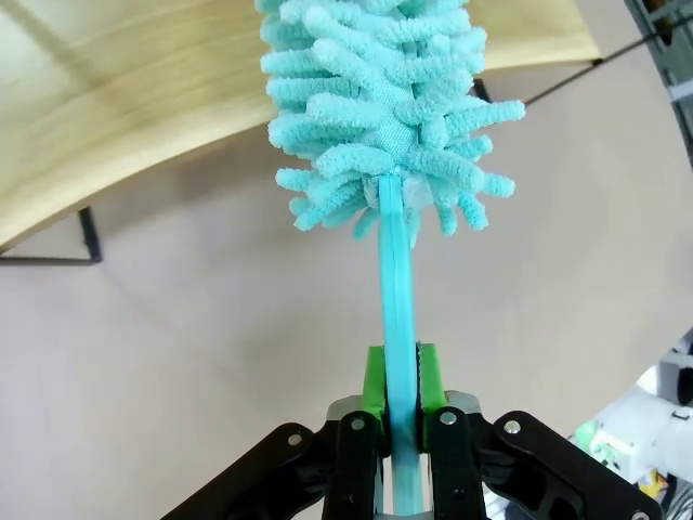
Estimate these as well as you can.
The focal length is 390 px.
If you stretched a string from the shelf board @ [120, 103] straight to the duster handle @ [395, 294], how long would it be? Approximately 15.3 cm
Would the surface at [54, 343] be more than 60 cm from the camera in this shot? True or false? False
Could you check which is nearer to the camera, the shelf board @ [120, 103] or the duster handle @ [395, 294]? The duster handle
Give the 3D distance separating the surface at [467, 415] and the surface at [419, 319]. Approximately 25.5 cm
